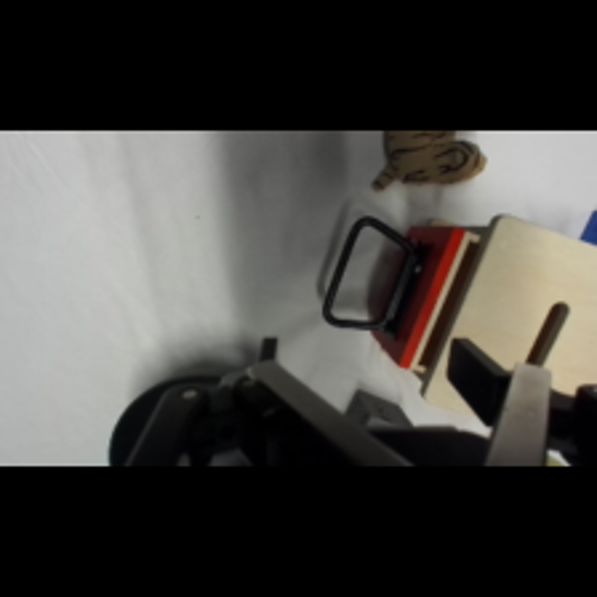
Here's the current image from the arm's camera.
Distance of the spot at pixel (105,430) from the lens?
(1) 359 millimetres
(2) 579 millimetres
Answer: 1
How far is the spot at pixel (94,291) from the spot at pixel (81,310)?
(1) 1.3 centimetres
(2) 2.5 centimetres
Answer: 2
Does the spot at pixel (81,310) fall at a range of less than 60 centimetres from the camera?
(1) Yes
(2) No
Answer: 1
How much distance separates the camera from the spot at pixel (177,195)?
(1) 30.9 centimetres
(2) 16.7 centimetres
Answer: 1
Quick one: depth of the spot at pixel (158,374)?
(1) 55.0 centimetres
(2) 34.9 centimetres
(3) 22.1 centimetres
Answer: 2
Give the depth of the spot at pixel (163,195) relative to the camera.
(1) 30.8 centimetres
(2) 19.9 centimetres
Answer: 1
